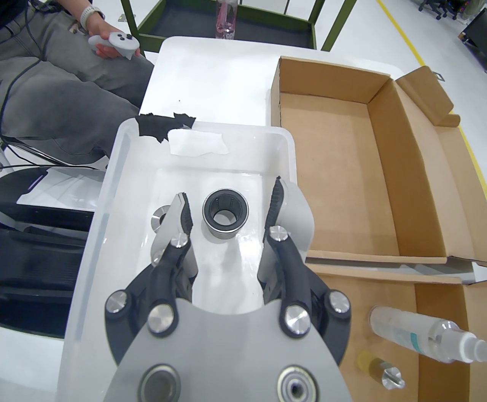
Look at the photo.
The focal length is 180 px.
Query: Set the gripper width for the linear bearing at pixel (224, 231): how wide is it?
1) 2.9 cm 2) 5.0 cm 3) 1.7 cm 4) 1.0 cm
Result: 2
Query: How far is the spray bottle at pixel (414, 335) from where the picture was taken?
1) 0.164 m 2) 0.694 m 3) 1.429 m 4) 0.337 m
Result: 1
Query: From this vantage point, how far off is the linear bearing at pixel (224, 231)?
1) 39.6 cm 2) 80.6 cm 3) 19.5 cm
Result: 3
